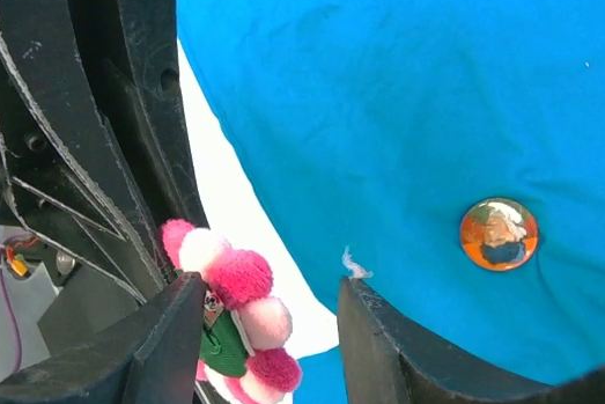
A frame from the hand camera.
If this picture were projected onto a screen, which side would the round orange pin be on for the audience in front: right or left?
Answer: right
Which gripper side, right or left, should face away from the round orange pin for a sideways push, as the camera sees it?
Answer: left
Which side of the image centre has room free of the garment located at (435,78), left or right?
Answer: left
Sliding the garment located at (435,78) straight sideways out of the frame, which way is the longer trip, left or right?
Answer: left
